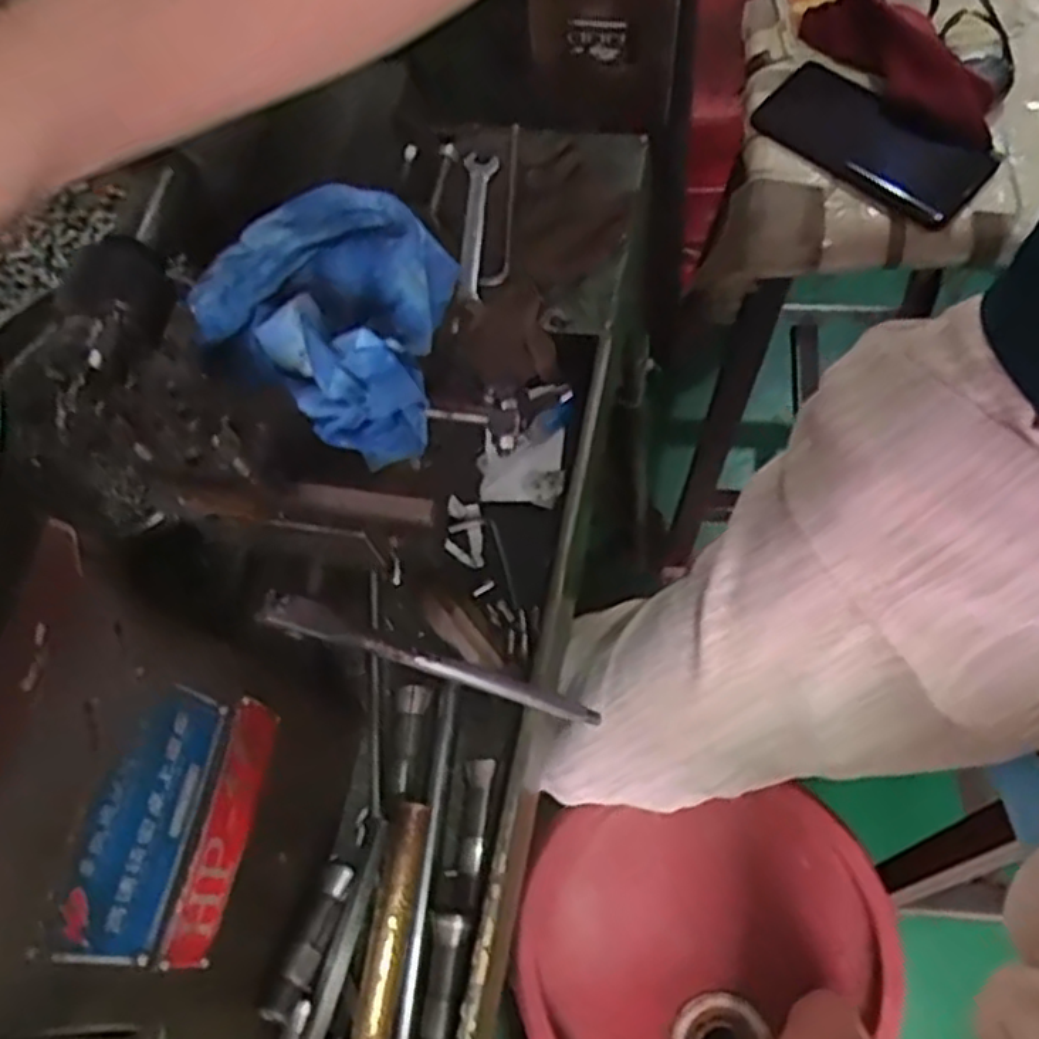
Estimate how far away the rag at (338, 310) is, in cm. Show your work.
Edges: (199, 277), (425, 450)
True span ≈ 11.2 cm
Apparent span = sqrt((425 - 199)^2 + (450 - 277)^2) = 285 px
Focal length ≈ 900 px
Depth = focal length * true span / apparent span = 900 * 11.2 / 285 = 35.4 cm
